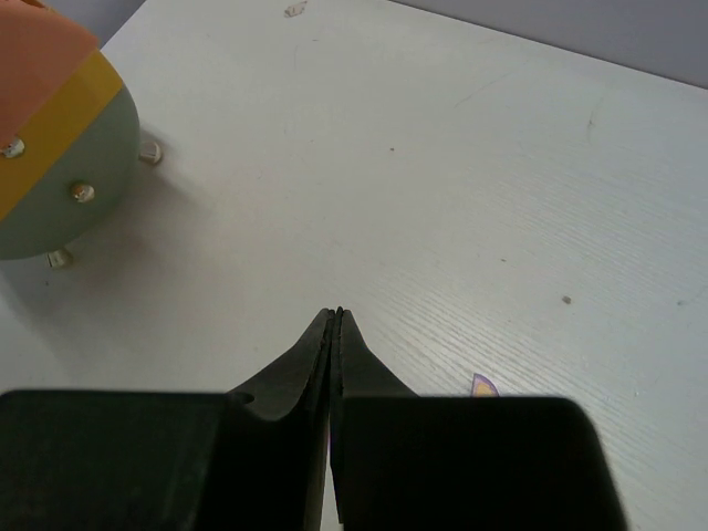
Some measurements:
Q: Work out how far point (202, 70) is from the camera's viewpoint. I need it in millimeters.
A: 548
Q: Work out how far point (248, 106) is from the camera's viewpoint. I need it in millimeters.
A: 499
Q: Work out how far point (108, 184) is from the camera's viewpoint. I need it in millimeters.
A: 458
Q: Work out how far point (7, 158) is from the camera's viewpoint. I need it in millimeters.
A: 375
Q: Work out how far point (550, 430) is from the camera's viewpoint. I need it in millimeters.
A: 32
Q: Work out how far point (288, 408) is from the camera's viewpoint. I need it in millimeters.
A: 69
